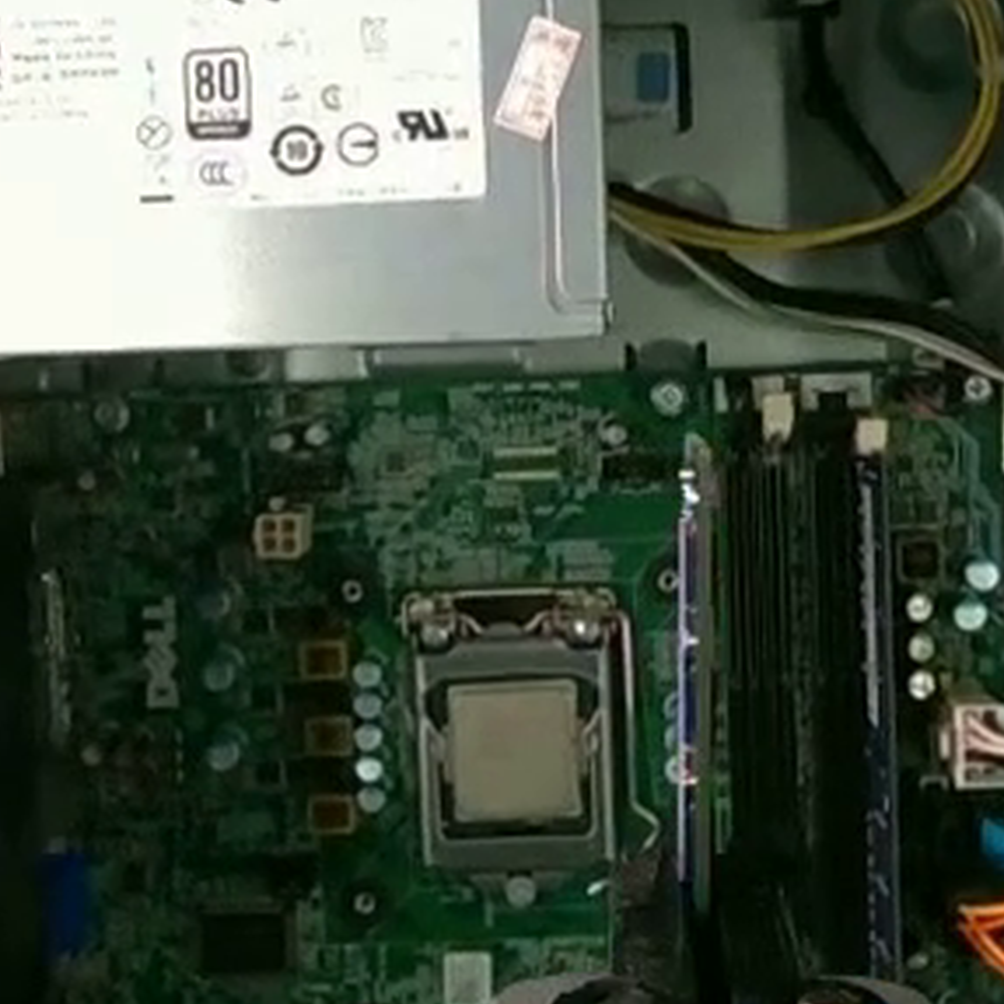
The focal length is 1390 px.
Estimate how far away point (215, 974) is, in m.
0.329
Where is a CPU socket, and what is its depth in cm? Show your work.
Position in the image: (519, 736)
Edge pixels: (515, 589), (515, 872)
Apparent span = 872 - 589 = 283 px
Physical span ≈ 6.6 cm
Distance = focal length * physical span / apparent span = 1390 * 6.6 / 283 = 32.4 cm
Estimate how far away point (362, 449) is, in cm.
32.8
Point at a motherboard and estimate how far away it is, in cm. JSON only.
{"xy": [372, 718], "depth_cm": 32.7}
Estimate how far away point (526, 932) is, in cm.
32.9
